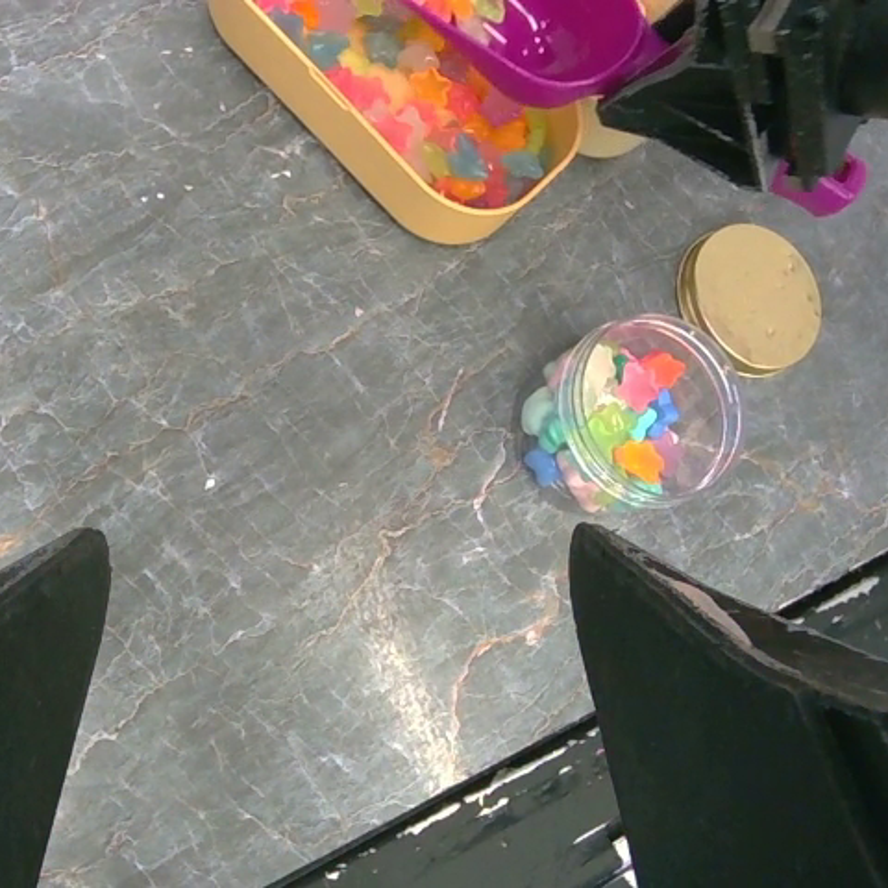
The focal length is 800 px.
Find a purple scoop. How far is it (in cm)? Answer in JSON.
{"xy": [565, 50], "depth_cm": 34.2}
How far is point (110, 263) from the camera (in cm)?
34.7
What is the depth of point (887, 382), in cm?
45.1
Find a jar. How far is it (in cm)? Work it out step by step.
Position in the image: (629, 420)
Edge pixels: (520, 421), (739, 403)
Apparent span = sqrt((739 - 520)^2 + (421 - 403)^2) = 220 px
Physical span: about 9.5 cm
Distance = focal length * physical span / apparent span = 800 * 9.5 / 220 = 34.5 cm
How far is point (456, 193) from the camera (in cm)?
36.5
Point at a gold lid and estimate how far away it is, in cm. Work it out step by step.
Position in the image: (744, 276)
Edge pixels: (698, 241), (808, 351)
Apparent span = sqrt((808 - 698)^2 + (351 - 241)^2) = 156 px
Physical span: about 8.4 cm
Distance = focal length * physical span / apparent span = 800 * 8.4 / 156 = 43.1 cm
